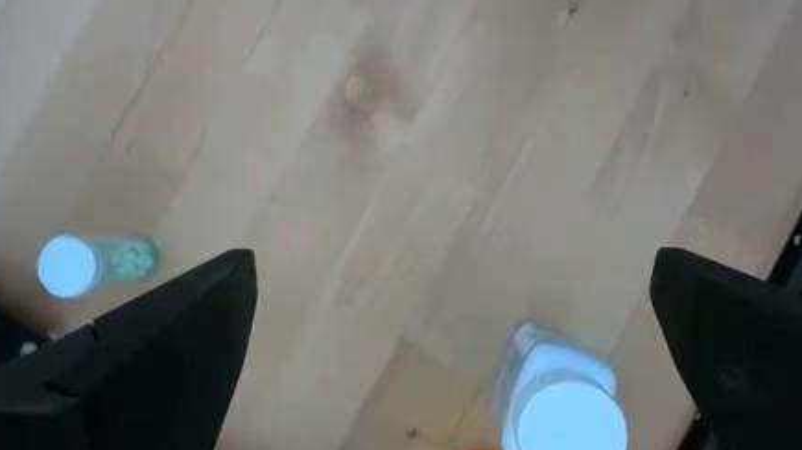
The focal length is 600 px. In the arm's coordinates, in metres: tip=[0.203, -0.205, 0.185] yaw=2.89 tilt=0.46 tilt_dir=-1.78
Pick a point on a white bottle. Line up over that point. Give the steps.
White bottle: pixel (565, 414)
Spot straight below the gripper: (423, 258)
Error right in the image ≈ 0.049 m
Error up in the image ≈ -0.054 m
Image right, in the arm's axes = (cos(yaw), sin(yaw)) = (cos(2.89), sin(2.89)) = (-0.969, 0.249)
Image up, in the arm's axes = (-sin(yaw), cos(yaw)) = (-0.249, -0.969)
Move = error right × image right + error up × image up = 0.049 × (-0.969, 0.249) + (-0.054) × (-0.249, -0.969) = (-0.034, 0.065) m
Target = tip + move = (0.203, -0.205) + (-0.034, 0.065) = (0.169, -0.140) m
Distance to move = √((-0.034)² + 0.065²) = 0.073 m
Lined up before moving (within 0.02 m)? 0.073 ≥ 0.02, so no
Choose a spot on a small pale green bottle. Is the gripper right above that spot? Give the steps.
Small pale green bottle: pixel (78, 266)
Spot straight below the gripper: (423, 258)
Error right in the image ≈ -0.150 m
Error up in the image ≈ -0.002 m
Image right, in the arm's axes = (cos(yaw), sin(yaw)) = (cos(2.89), sin(2.89)) = (-0.969, 0.249)
Image up, in the arm's axes = (-sin(yaw), cos(yaw)) = (-0.249, -0.969)
Move = error right × image right + error up × image up = -0.150 × (-0.969, 0.249) + (-0.002) × (-0.249, -0.969) = (0.146, -0.035) m
Target = tip + move = (0.203, -0.205) + (0.146, -0.035) = (0.349, -0.240) m
Distance to move = √(0.146² + (-0.035)²) = 0.150 m
Lined up (within 0.02 m)? 0.150 ≥ 0.02, so no
